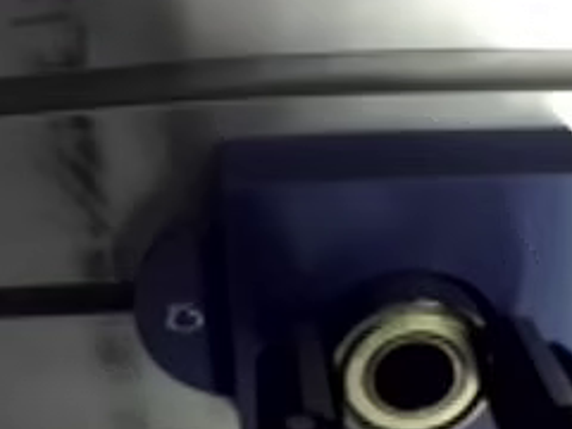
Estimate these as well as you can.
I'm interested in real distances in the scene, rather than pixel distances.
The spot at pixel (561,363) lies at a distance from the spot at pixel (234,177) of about 6.9 cm.
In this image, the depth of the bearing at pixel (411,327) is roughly 17.1 cm.
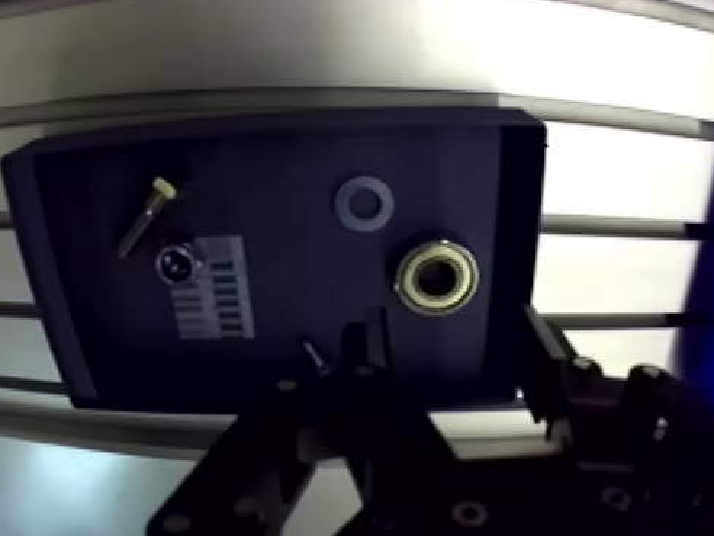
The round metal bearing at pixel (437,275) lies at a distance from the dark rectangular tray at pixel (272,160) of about 8.3 cm.
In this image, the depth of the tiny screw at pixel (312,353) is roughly 25.0 cm.
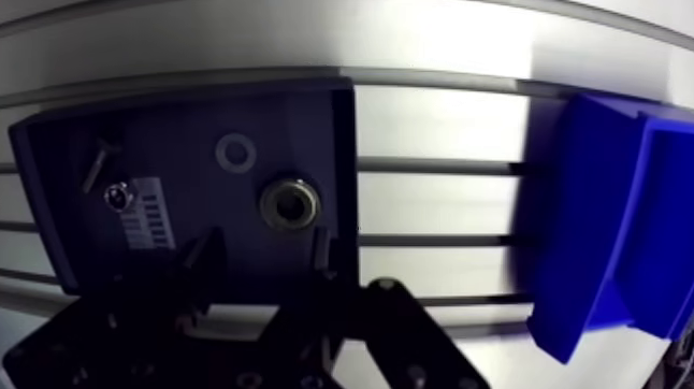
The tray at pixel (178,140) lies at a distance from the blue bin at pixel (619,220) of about 23.5 cm.
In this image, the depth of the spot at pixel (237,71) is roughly 20.9 cm.
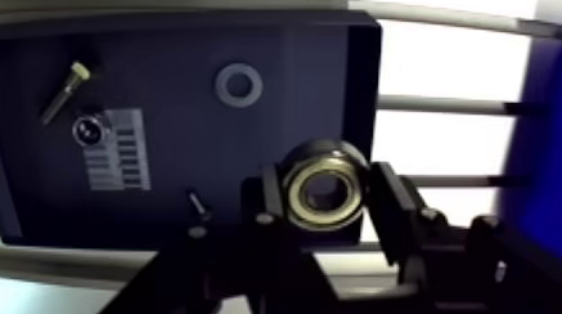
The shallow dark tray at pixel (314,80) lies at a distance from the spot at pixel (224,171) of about 7.1 cm.
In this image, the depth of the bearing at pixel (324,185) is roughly 18.3 cm.
